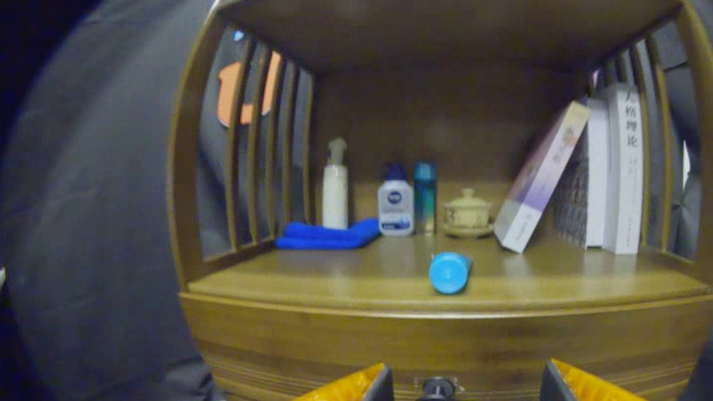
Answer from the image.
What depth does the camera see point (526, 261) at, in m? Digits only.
0.318

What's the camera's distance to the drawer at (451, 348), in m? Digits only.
0.211

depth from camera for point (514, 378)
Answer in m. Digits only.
0.194

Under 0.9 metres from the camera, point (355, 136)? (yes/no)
Yes

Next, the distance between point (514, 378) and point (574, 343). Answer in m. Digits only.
0.061

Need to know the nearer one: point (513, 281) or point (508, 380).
point (508, 380)

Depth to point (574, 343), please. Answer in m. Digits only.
0.179

